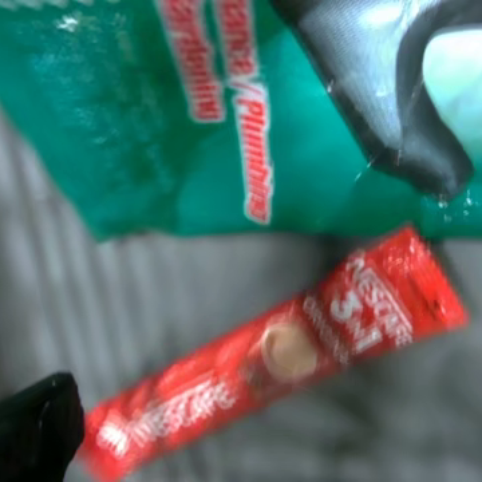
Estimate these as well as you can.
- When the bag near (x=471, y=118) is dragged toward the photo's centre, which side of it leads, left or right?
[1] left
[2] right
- 1
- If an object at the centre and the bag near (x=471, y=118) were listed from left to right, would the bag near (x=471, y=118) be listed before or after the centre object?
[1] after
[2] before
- 1
